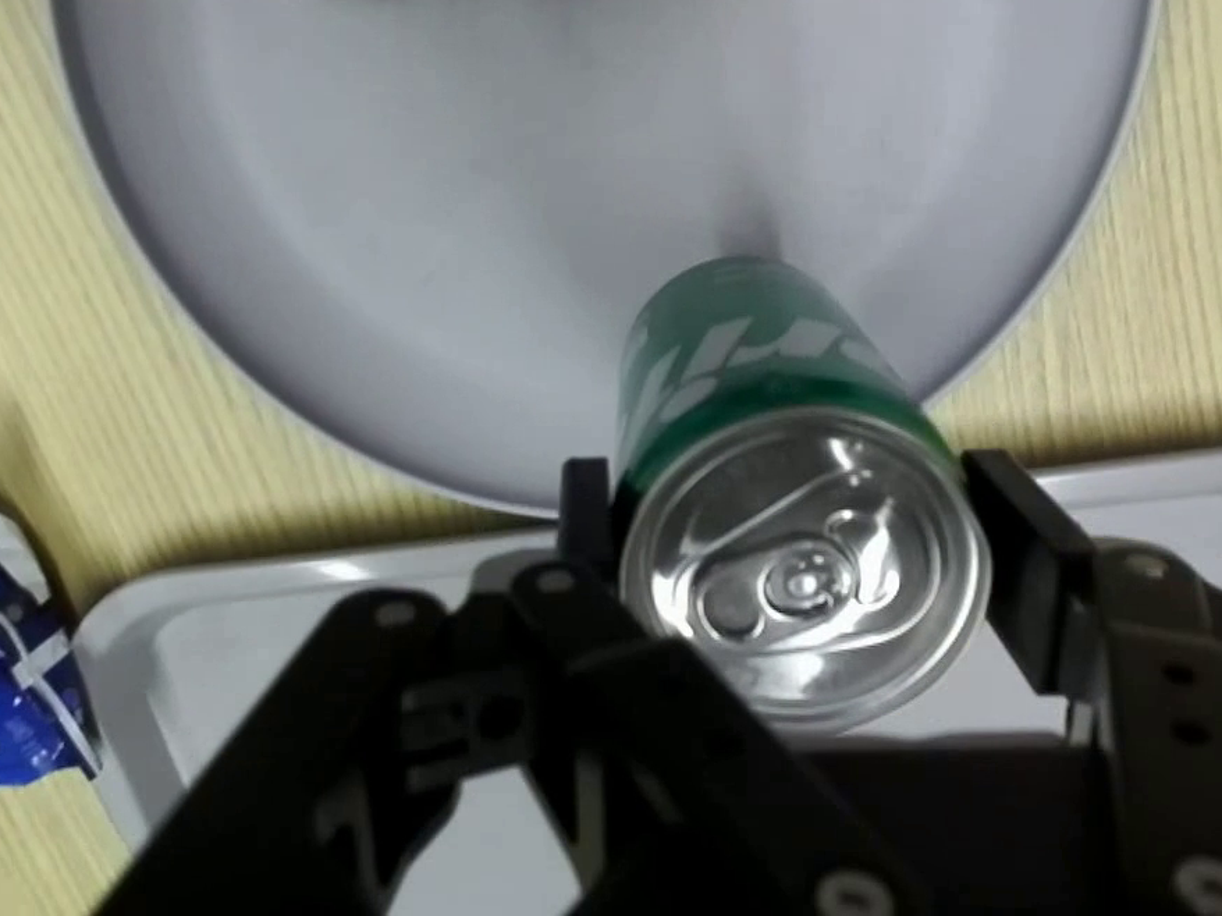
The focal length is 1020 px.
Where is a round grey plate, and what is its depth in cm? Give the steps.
Pixel: (421, 169)
Opposite edges: (120, 213), (1082, 213)
Size in pixels = 1082 − 120 = 962 px
True size ≈ 24.9 cm
Depth = focal length × true size ÷ size in pixels = 1020 × 24.9 ÷ 962 = 26.4 cm
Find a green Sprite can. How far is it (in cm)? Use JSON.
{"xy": [805, 551], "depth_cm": 14.7}
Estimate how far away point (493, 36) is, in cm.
25.8
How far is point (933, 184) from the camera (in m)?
0.261
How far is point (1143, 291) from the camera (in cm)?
27.1
